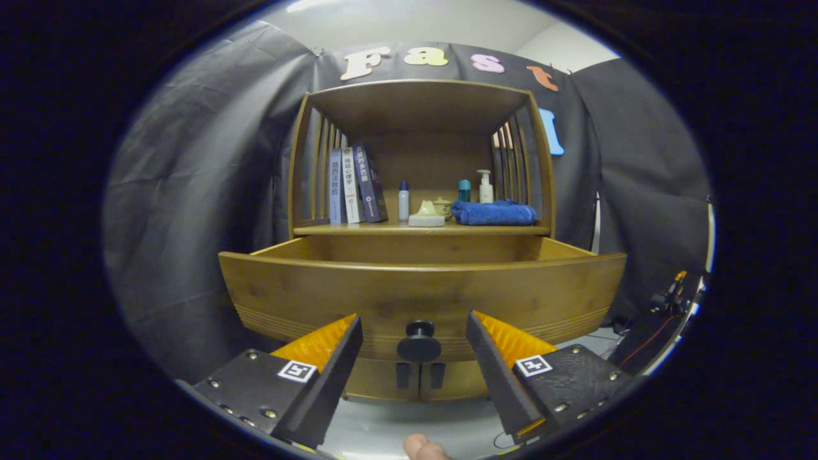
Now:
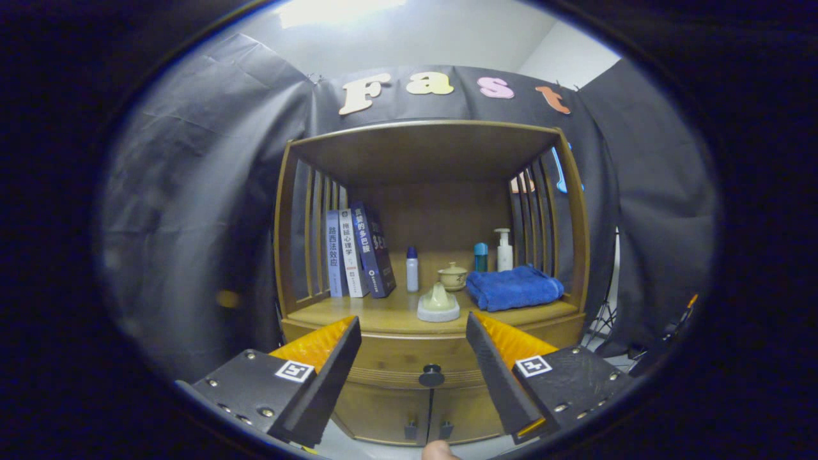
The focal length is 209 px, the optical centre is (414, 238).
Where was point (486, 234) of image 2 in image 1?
[470, 177]
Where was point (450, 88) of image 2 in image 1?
[444, 61]
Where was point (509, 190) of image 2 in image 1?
[491, 143]
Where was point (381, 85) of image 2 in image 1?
[380, 57]
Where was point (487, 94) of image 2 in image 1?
[479, 67]
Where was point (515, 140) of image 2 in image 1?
[492, 96]
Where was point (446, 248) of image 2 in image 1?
[434, 186]
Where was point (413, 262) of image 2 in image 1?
[404, 193]
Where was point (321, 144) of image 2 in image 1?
[331, 95]
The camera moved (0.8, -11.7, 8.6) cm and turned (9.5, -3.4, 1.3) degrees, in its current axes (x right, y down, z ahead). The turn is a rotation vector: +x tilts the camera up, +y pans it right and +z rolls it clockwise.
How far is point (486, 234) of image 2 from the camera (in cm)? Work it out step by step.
Same point in image 1: (470, 177)
Lens distortion: too large to triangulate
Estimated depth ≈ 63.9 cm
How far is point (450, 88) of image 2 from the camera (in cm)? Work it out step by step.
Same point in image 1: (444, 61)
Lens distortion: too large to triangulate
Estimated depth ≈ 72.2 cm
